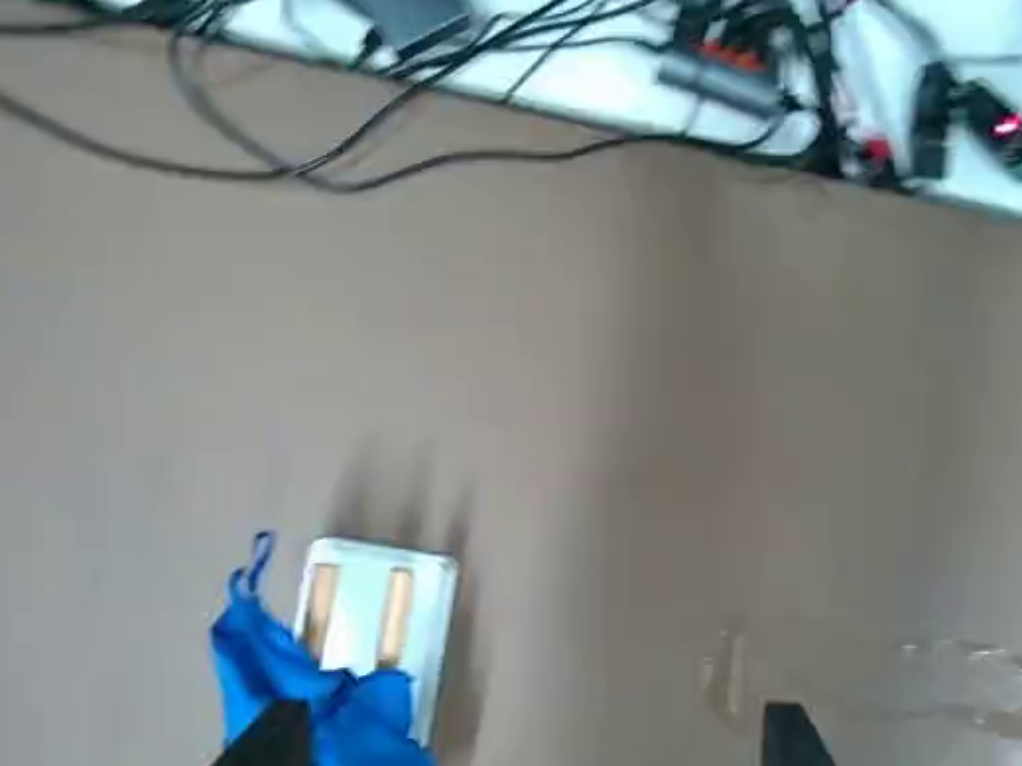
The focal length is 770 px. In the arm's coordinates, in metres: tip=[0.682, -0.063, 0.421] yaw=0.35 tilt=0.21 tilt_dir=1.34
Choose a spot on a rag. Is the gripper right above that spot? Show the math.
Rag: pixel (333, 761)
Going straight down, the gripper lands at: (516, 559)
Gap right in the image ≈ -0.099 m
Gap up in the image ≈ -0.095 m
Image right, in the arm's axes = (cos(yaw), sin(yaw)) = (cos(0.35), sin(0.35)) = (0.939, 0.343)
Image up, in the arm's axes = (-sin(yaw), cos(yaw)) = (-0.343, 0.939)
Move = gap right * image right + gap up * image up = -0.099 * (0.939, 0.343) + (-0.095) * (-0.343, 0.939) = (-0.060, -0.123) m
New position = tip + move = (0.682, -0.063) + (-0.060, -0.123) = (0.622, -0.186) m
Length of the move = sqrt((-0.060)^2 + (-0.123)^2) = 0.137 m
Lined up (within 0.02 m)? 0.137 >= 0.02, so no
